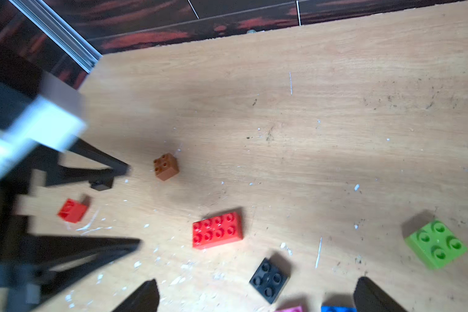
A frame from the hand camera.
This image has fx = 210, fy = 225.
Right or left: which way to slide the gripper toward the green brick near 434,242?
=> right
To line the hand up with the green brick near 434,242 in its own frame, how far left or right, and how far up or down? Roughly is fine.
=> right 0.17 m / down 0.05 m
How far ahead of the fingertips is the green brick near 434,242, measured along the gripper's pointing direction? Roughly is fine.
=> 0.08 m
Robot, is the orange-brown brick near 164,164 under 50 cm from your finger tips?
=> yep
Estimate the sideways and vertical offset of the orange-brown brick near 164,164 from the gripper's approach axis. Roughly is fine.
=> left 0.15 m / down 0.05 m
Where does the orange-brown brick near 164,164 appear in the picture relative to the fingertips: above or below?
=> above
